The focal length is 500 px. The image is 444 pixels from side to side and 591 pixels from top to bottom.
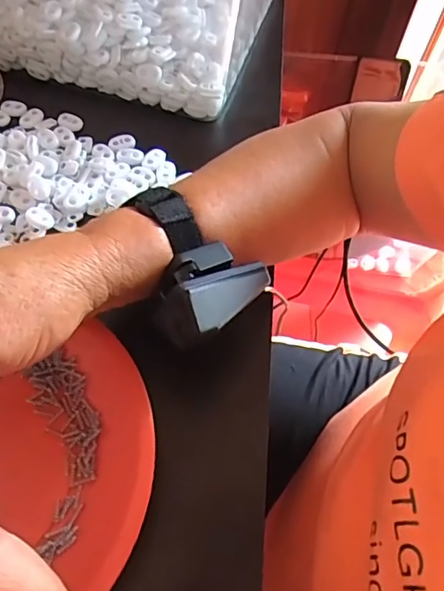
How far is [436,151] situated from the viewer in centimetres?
25.3

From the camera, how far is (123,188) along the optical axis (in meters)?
0.372

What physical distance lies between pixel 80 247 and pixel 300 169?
14.5 cm

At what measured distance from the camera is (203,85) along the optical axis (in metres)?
0.408

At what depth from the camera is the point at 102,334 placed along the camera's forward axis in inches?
12.01

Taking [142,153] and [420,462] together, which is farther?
[142,153]

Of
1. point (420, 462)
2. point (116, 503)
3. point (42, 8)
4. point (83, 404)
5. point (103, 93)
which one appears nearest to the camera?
point (420, 462)

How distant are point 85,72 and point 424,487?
1.274 ft

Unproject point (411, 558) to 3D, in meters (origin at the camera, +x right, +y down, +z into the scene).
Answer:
(0.075, 0.103, 0.215)

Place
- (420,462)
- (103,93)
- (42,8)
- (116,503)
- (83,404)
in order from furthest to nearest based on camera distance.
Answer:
(103,93)
(42,8)
(83,404)
(116,503)
(420,462)

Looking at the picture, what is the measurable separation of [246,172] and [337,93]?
0.529 metres

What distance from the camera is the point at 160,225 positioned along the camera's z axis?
26.5cm

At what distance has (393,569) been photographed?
0.724 feet

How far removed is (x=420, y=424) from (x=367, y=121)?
0.184m

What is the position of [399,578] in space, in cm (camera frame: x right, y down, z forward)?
(7.0, 11.2, 21.7)

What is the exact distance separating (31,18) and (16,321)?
0.316 metres

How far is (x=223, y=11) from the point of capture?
0.415 metres

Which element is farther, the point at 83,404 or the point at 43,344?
the point at 83,404

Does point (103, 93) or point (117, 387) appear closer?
point (117, 387)

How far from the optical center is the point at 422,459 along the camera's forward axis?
0.224 m

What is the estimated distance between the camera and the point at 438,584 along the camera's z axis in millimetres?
203

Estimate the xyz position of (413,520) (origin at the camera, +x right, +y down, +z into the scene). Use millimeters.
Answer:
(78, 91, 219)

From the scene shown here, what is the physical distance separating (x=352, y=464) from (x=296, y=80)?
601mm
